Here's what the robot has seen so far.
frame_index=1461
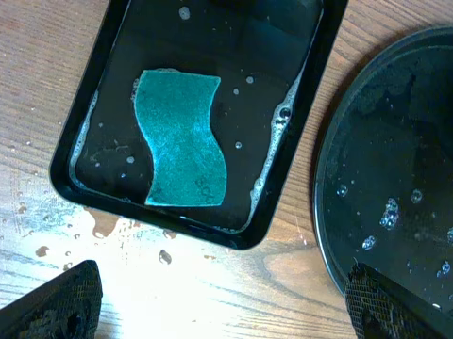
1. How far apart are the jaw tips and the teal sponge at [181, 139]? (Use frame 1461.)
198 mm.
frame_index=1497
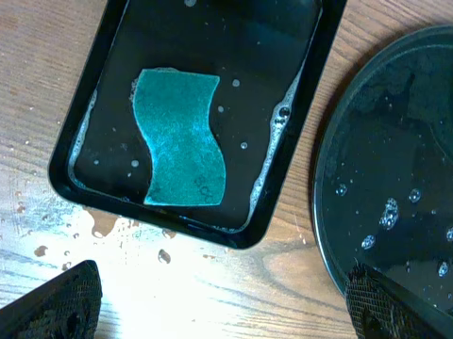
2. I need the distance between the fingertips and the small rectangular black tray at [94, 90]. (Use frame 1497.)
223 mm.
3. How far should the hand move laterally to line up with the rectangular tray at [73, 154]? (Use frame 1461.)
Left by 128 mm.
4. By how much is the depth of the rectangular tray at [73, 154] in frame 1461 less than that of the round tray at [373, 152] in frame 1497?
74 mm.
